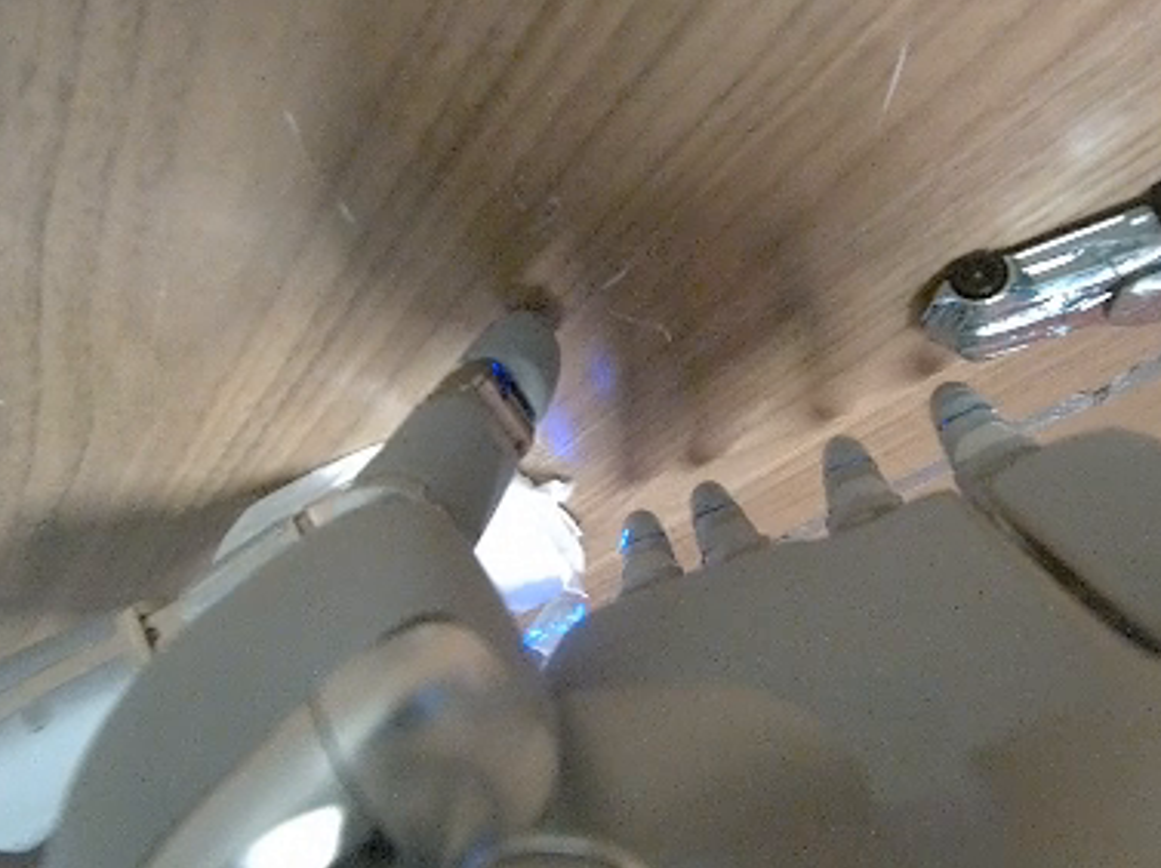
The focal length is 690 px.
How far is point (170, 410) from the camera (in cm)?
15.6
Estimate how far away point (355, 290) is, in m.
0.135
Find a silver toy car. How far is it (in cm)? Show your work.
Position in the image: (1110, 269)
Edge pixels: (1093, 218), (1133, 321)
Apparent span = √((1133 - 1093)² + (321 - 218)²) = 110 px
Real span ≈ 2.6 cm
Distance = focal length × real span / apparent span = 690 × 2.6 / 110 = 16.3 cm
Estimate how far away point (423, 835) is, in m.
0.051
